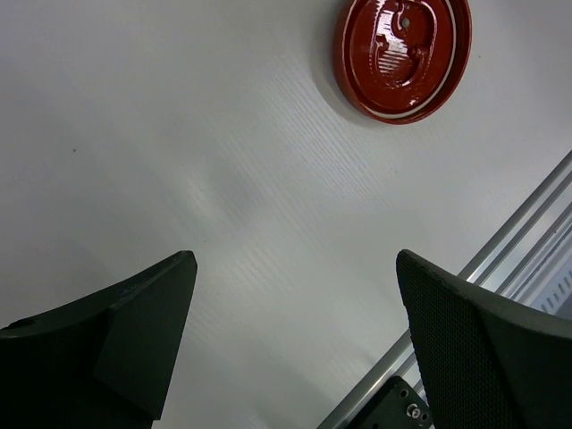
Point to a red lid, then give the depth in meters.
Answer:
[402,54], 0.285 meters

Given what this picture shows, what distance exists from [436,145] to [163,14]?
253mm

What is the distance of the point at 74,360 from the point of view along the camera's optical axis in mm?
71

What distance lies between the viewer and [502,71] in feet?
1.138

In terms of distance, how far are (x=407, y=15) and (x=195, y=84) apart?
176 mm

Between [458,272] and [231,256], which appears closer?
[231,256]

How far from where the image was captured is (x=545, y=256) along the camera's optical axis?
0.392 metres

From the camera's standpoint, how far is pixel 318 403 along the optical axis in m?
0.313

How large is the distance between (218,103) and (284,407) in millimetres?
259

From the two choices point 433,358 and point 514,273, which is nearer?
point 433,358

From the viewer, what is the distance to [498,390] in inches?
2.89

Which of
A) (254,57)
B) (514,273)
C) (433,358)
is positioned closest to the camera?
(433,358)

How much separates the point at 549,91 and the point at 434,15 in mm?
187

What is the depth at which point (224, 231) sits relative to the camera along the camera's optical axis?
26.9 centimetres

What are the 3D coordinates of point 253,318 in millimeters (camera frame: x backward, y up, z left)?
(-284, -84, 30)

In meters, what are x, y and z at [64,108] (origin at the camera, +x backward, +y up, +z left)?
(-0.224, 0.069, 0.147)

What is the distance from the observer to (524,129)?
36.5 centimetres

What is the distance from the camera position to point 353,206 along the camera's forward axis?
30.4cm
